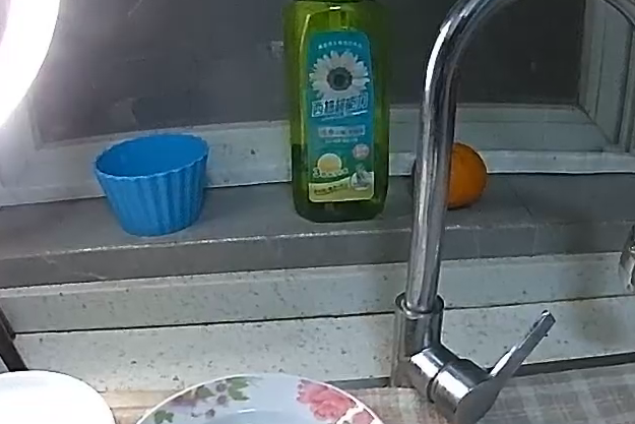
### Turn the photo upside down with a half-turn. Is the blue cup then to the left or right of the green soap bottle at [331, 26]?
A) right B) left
A) right

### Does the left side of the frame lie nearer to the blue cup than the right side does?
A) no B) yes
B) yes

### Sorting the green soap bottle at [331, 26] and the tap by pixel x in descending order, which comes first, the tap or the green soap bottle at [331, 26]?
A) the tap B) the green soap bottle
A) the tap

